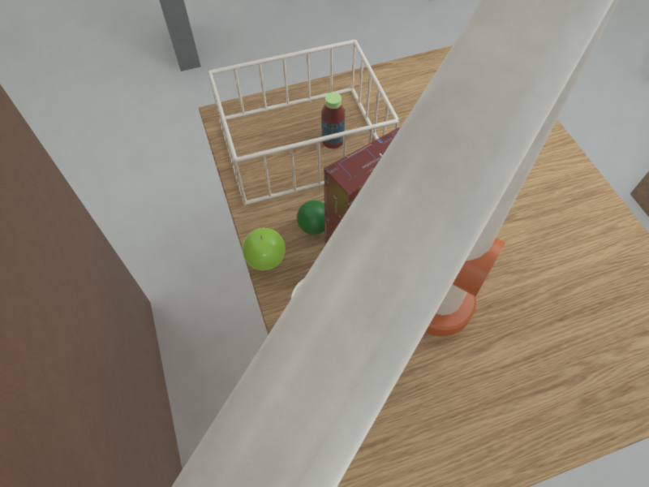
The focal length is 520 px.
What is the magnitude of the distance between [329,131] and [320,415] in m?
0.84

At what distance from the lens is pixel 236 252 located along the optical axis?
6.024 ft

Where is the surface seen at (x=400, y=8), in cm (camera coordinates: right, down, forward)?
(37.3, -115.4, 255.6)

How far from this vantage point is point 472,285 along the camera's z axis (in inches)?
27.25

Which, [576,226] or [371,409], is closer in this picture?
[371,409]

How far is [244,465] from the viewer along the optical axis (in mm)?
219

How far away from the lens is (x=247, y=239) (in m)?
0.88

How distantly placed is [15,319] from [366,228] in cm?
66.8

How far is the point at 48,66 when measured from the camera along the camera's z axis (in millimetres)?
2351

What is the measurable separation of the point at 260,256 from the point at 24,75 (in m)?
2.06

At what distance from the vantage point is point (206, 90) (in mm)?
2265

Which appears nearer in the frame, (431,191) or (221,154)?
(431,191)

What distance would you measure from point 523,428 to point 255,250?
0.50 m

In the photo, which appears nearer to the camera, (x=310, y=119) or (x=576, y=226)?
(x=576, y=226)

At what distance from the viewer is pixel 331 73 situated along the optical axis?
1.08m

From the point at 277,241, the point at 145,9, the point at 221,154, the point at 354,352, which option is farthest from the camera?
the point at 145,9

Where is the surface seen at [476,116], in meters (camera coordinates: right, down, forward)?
(0.075, -0.062, 0.255)

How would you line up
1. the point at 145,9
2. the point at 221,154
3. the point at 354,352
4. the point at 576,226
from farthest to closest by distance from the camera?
the point at 145,9
the point at 221,154
the point at 576,226
the point at 354,352

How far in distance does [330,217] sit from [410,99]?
1.491ft

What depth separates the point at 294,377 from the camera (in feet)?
0.74

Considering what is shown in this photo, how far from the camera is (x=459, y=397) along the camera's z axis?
2.611 ft

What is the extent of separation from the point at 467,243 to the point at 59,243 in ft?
3.11

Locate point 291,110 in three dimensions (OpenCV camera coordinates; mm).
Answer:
(-70, -285, 1116)
